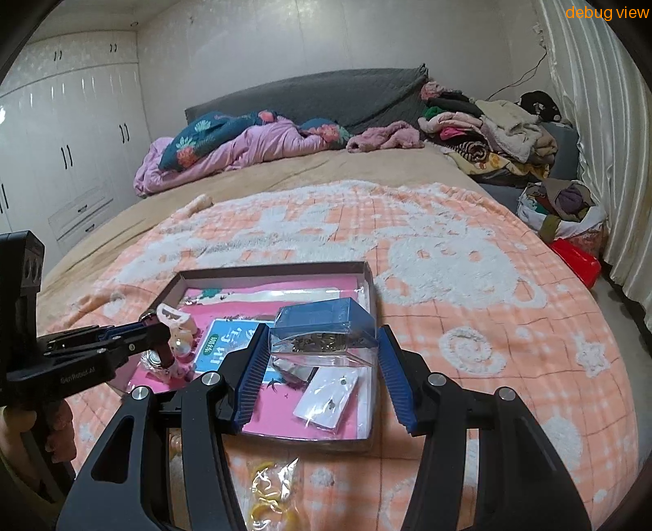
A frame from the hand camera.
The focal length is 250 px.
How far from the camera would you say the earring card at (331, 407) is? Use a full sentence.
In this image, the depth of the earring card at (331, 407) is roughly 18.8cm.
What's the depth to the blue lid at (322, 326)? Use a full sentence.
The depth of the blue lid at (322, 326) is 9.9cm.
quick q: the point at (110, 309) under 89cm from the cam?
yes
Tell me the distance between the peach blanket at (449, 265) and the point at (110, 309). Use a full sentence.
The distance from the peach blanket at (449, 265) to the point at (110, 309) is 61.9cm.
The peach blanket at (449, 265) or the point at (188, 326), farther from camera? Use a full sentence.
In terms of distance to the camera, between the peach blanket at (449, 265) and the point at (188, 326) the larger belongs to the peach blanket at (449, 265).
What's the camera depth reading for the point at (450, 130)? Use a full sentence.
The point at (450, 130) sits 118.5cm from the camera.
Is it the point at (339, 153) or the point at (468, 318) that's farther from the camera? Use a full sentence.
Between the point at (339, 153) and the point at (468, 318), the greater distance from the camera belongs to the point at (339, 153).
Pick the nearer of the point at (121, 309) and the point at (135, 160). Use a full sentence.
Looking at the point at (121, 309) and the point at (135, 160), what sits nearer the lens is the point at (121, 309).
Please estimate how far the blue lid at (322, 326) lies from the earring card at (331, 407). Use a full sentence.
The vector from the blue lid at (322, 326) to the earring card at (331, 407) has a length of 12.9cm.
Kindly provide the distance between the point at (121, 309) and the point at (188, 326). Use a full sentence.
As the crow flies, the point at (121, 309) to the point at (188, 326) is 21.8cm.
